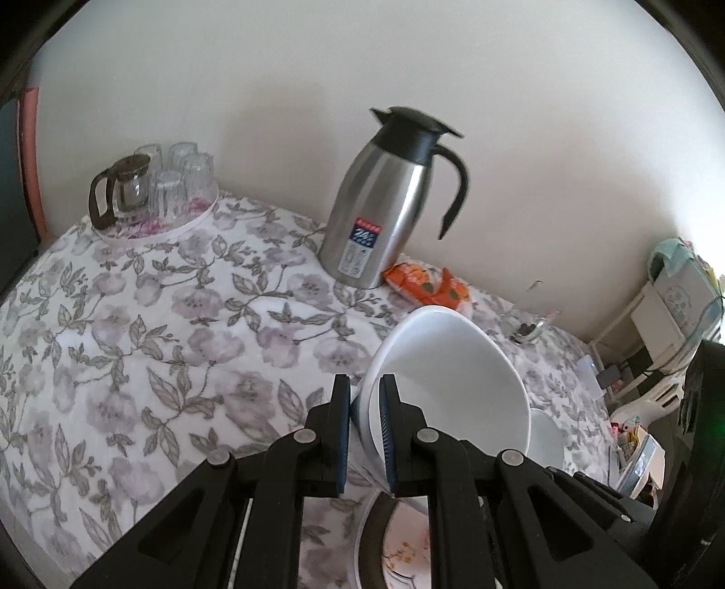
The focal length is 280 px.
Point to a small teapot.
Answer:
(132, 190)

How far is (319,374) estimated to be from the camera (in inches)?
12.53

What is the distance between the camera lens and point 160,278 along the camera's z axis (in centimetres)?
31.6

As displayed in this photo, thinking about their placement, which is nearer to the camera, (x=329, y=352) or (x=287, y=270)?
(x=329, y=352)

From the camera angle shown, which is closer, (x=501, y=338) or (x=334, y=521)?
(x=334, y=521)

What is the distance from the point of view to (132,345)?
0.802 feet

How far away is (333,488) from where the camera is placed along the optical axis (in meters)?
0.064

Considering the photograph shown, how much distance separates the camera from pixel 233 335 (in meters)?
0.308

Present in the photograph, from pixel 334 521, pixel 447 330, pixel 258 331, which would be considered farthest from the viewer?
pixel 258 331

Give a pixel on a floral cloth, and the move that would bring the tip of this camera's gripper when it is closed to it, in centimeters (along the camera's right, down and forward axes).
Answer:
[136, 345], offset (-26.5, 0.4, 11.7)

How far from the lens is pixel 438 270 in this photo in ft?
1.812

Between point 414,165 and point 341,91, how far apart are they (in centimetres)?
22.7

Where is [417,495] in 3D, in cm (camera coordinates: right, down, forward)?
(1.5, 5.1, 6.4)

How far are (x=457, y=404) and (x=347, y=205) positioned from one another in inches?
11.41

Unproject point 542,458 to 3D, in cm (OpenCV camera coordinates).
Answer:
(26.4, 21.4, 30.2)

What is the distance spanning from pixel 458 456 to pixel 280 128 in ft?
1.809

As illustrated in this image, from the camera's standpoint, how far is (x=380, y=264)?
1.343 ft

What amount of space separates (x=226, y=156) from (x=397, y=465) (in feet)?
1.989

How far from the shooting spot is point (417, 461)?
7.0 centimetres
